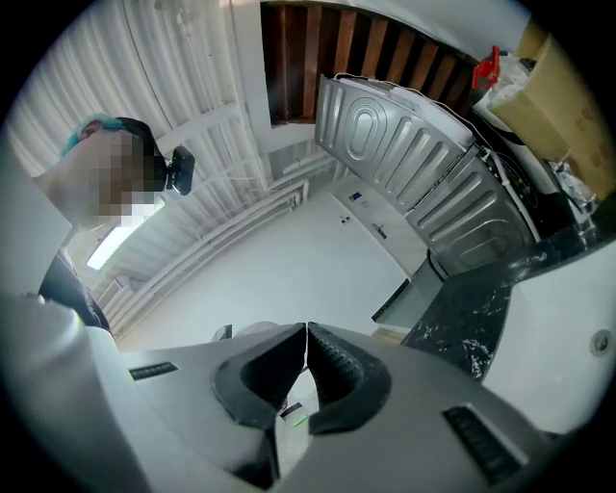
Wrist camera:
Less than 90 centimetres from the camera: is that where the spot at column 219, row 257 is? no
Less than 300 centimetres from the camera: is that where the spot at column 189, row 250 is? yes
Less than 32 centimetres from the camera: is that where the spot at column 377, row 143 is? no
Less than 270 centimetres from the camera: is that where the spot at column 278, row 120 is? yes
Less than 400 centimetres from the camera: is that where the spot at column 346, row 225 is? yes
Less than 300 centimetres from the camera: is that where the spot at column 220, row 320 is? yes
